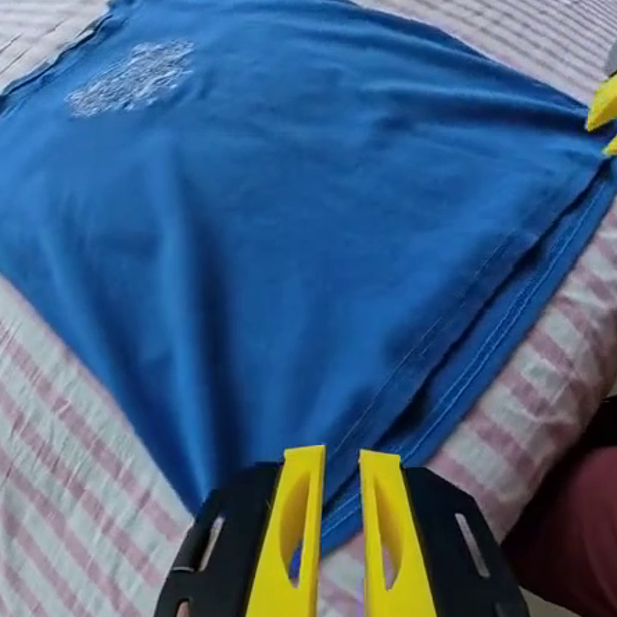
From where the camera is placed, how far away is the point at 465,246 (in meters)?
0.34

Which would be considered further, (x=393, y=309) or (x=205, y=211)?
(x=205, y=211)

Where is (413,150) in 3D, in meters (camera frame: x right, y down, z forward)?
(0.100, -0.163, 0.384)

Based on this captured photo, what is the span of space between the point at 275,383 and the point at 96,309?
189 mm

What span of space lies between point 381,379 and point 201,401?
14.4 centimetres

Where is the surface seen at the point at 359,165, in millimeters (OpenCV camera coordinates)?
(47, -140, 380)

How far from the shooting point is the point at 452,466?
0.27 meters

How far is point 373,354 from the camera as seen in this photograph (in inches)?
11.98

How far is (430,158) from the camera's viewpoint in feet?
1.24

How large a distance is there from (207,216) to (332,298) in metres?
0.14

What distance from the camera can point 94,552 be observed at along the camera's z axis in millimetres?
277

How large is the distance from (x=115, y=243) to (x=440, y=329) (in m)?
0.31

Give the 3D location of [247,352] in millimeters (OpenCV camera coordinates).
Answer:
(-49, 34, 318)

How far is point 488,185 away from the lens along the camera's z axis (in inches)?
14.27

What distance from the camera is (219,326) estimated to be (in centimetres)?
32.8

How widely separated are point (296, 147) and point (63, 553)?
17.83 inches

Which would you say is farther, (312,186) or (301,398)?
(312,186)

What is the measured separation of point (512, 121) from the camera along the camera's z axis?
0.40m

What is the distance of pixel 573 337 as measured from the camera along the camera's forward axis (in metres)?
0.31

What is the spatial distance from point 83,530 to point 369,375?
29.5 centimetres

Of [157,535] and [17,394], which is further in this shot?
[17,394]
